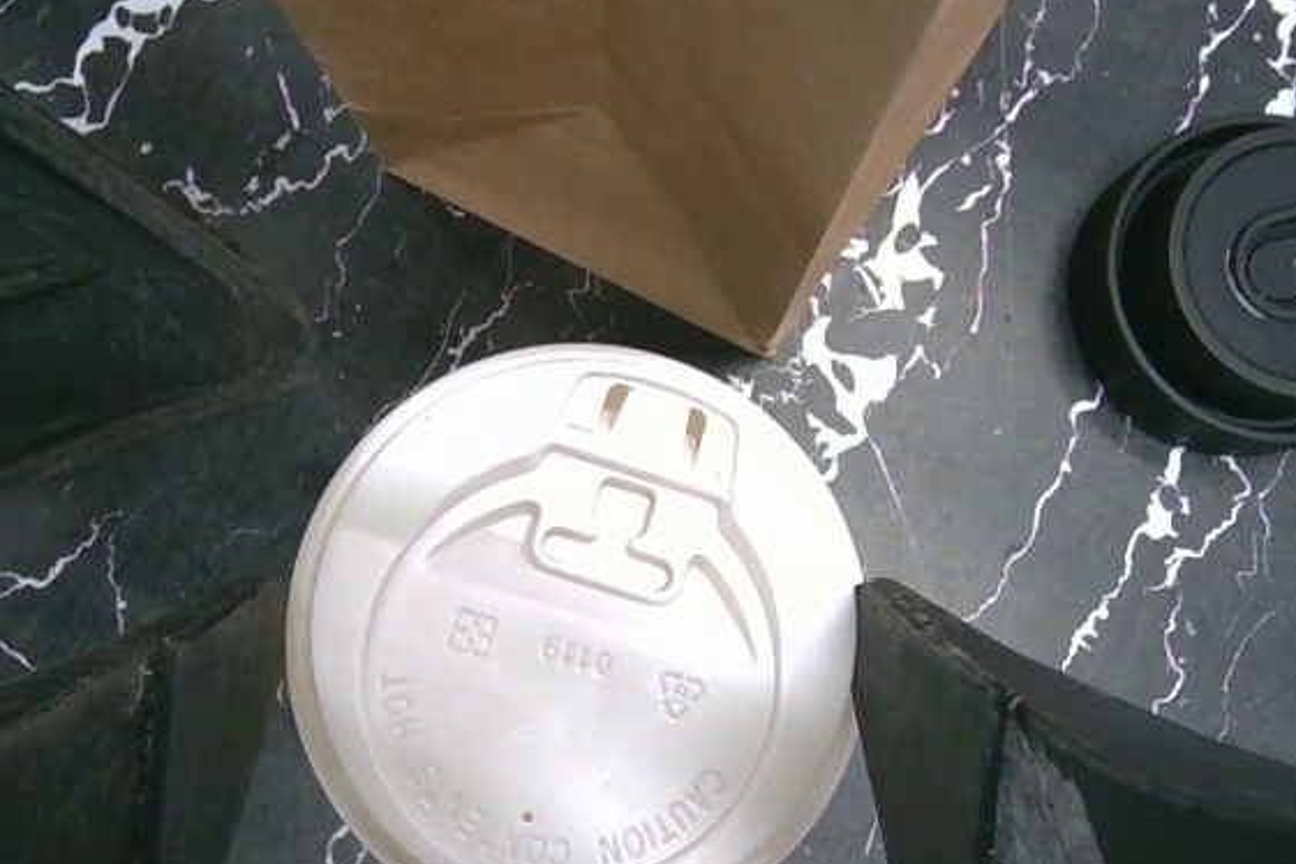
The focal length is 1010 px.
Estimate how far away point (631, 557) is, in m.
0.141
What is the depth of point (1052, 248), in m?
0.278
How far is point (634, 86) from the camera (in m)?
0.190
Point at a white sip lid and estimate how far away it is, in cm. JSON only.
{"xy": [578, 569], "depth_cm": 14.1}
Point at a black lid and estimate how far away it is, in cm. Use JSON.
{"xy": [1260, 296], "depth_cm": 24.6}
